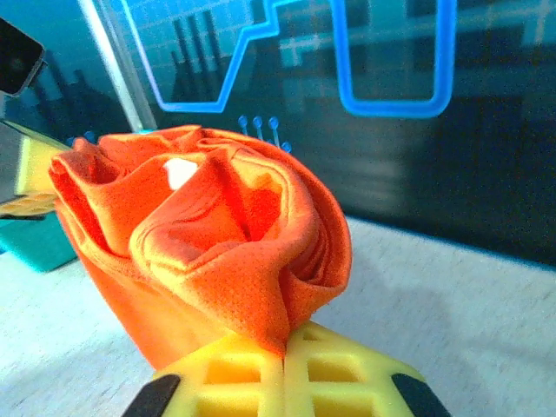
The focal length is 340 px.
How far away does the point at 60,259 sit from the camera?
1.705 ft

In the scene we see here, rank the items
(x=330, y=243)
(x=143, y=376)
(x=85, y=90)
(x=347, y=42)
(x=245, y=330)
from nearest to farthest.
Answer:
1. (x=245, y=330)
2. (x=330, y=243)
3. (x=143, y=376)
4. (x=347, y=42)
5. (x=85, y=90)

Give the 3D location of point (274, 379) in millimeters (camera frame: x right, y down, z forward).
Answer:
(-1, 31, 62)

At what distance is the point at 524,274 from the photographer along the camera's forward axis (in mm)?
331

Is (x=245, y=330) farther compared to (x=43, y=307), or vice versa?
(x=43, y=307)

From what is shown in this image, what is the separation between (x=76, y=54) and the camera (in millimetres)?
690

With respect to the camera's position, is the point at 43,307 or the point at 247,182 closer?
the point at 247,182

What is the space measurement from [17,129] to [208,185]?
166mm

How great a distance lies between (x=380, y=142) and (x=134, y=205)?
0.339m

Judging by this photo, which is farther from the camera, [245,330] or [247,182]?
[247,182]

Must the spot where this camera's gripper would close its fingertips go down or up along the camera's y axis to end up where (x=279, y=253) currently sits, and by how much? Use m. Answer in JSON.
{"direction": "up", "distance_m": 0.025}

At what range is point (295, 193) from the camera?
9.6 cm

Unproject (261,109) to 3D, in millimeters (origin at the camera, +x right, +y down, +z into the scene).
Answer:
(-29, -161, 532)

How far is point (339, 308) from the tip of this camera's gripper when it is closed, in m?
0.264

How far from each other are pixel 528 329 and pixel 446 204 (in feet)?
0.508

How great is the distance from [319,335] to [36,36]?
0.816 m

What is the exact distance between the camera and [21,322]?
0.425 meters

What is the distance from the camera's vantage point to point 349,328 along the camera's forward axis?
319mm

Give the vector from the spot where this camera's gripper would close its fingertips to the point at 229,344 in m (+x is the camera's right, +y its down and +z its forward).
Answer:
(-0.012, -0.005, -0.017)

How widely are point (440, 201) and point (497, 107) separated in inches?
4.72

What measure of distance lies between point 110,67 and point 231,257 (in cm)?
82.0

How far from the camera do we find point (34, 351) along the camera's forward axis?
0.376 meters

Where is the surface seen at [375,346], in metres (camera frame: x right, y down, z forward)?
(0.085, 0.118, 0.298)

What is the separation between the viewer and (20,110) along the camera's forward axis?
0.644m

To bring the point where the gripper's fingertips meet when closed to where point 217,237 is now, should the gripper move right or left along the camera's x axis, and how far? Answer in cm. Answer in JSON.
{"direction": "left", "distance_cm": 2.1}

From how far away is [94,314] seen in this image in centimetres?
41.0

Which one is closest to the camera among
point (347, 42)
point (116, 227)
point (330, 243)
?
point (330, 243)
